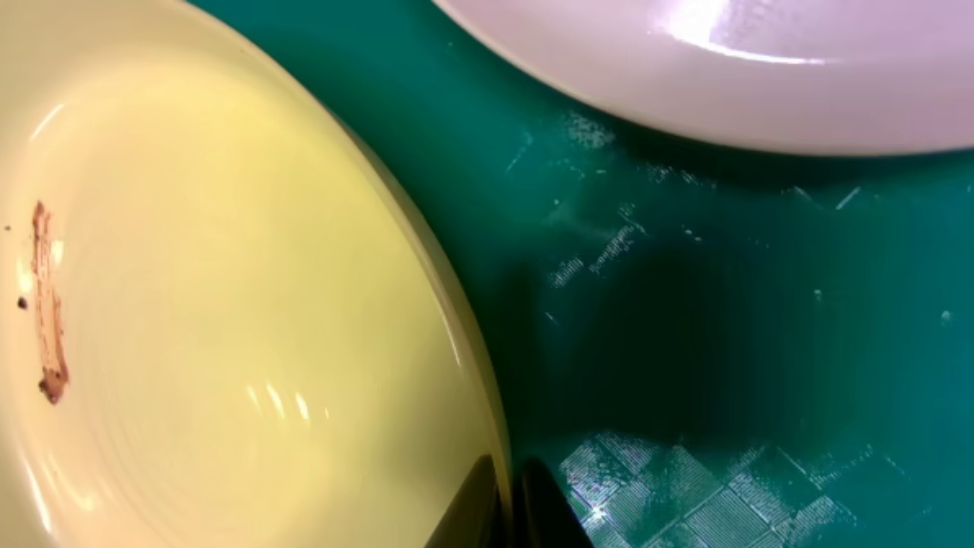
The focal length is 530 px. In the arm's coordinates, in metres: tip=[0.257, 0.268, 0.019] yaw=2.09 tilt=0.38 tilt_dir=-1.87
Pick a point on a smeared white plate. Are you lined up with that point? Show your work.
Smeared white plate: at (263, 432)
Where the gripper would land: (537, 432)
Gap right in the picture ≈ -0.071 m
Gap up in the picture ≈ -0.008 m
Picture right, in the arm's axes = (cos(yaw), sin(yaw)) = (cos(2.09), sin(2.09)) = (-0.496, 0.868)
Picture up, in the arm's axes = (-sin(yaw), cos(yaw)) = (-0.868, -0.496)
Move = gap right · picture right + gap up · picture up = -0.071 · (-0.496, 0.868) + (-0.008) · (-0.868, -0.496) = (0.042, -0.058) m
Target = tip + move = (0.257, 0.268) + (0.042, -0.058) = (0.299, 0.210) m
Length of the move = √(0.042² + (-0.058)²) = 0.072 m
Lined up (within 0.02 m)? 0.072 ≥ 0.02, so no
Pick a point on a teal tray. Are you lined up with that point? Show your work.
Teal tray: at (759, 311)
Where the gripper would land: (537, 432)
Gap right in the picture ≈ 0.044 m
Gap up in the picture ≈ 0.030 m
Picture right, in the arm's axes = (cos(yaw), sin(yaw)) = (cos(2.09), sin(2.09)) = (-0.496, 0.868)
Picture up, in the arm's axes = (-sin(yaw), cos(yaw)) = (-0.868, -0.496)
Move = gap right · picture right + gap up · picture up = 0.044 · (-0.496, 0.868) + 0.030 · (-0.868, -0.496) = (-0.048, 0.023) m
Target = tip + move = (0.257, 0.268) + (-0.048, 0.023) = (0.209, 0.291) m
Length of the move = √((-0.048)² + 0.023²) = 0.053 m
Lined up (within 0.02 m)? 0.053 ≥ 0.02, so no
